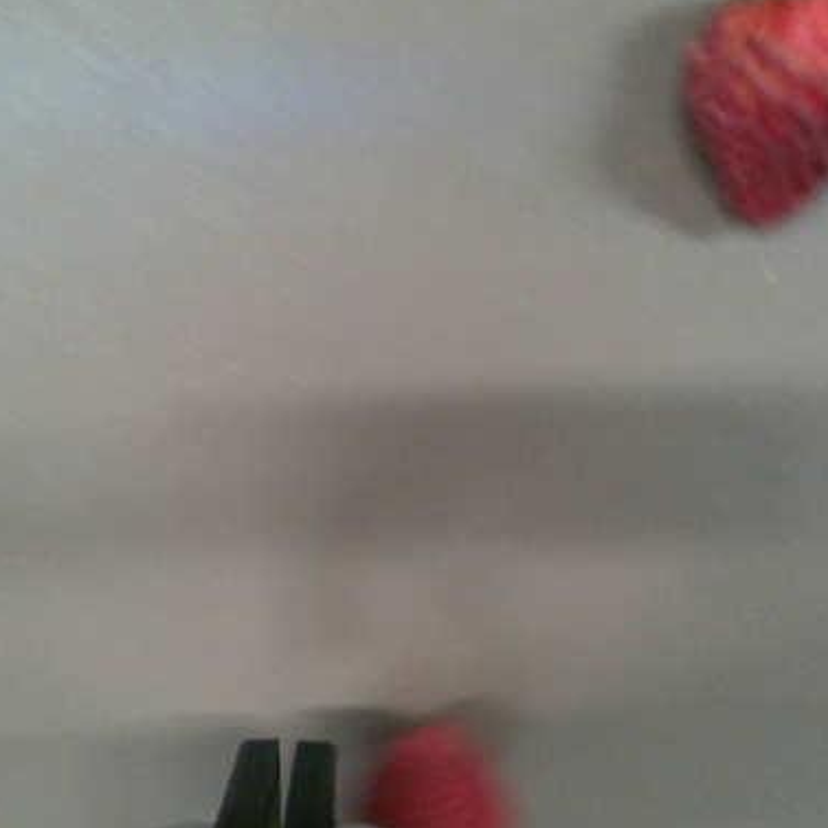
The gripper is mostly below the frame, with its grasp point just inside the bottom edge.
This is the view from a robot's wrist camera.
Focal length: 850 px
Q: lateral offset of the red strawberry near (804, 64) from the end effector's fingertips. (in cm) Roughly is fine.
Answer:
right by 8
